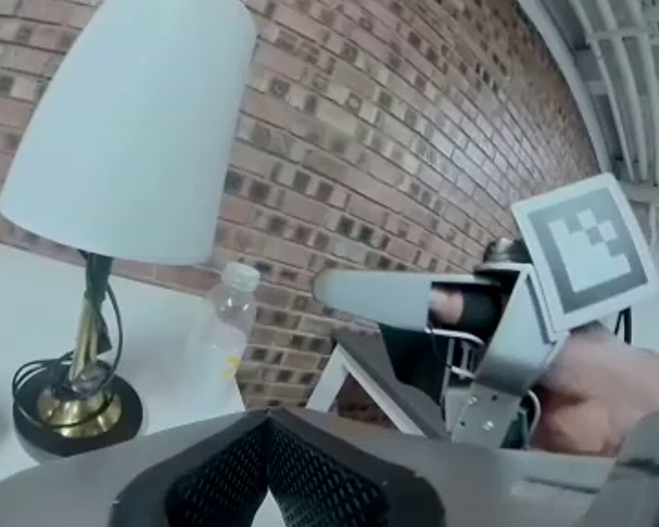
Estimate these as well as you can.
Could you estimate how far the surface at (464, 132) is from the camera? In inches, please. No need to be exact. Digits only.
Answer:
35
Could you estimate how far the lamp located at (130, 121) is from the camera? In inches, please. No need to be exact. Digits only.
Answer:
4
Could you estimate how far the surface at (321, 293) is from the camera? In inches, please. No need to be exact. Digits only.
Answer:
7
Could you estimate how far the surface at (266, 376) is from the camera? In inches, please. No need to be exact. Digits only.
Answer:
31
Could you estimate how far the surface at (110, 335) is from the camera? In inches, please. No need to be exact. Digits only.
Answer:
13
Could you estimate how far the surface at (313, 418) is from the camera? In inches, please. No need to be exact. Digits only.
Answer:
4
